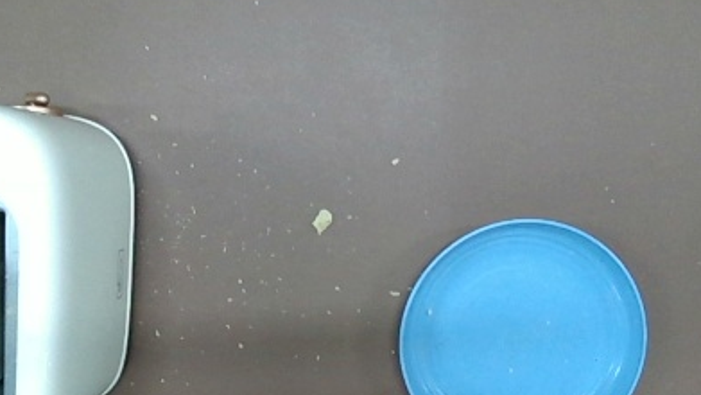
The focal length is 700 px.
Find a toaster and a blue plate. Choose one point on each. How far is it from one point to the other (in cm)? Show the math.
Toaster: at (24, 187), depth: about 40.5 cm
Blue plate: at (522, 325), depth: about 57.2 cm
Difference in the image plane: about 35.1 cm
Depth difference = 57.2 - 40.5 = 16.7 cm
Total distance = sqrt(difference in the image plane^2 + depth difference^2) = sqrt(35.1^2 + 16.7^2) = 38.9 cm
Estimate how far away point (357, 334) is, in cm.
57.9
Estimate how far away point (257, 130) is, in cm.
55.8
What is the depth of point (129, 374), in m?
0.585
